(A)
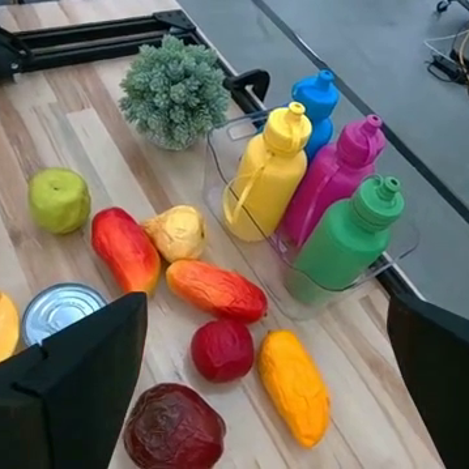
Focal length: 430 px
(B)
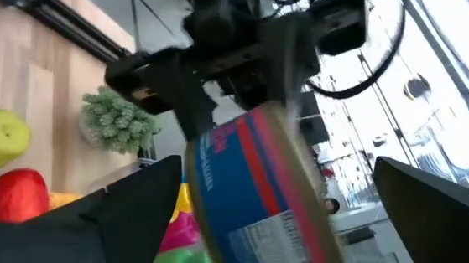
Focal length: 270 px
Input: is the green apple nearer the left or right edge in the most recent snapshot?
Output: left
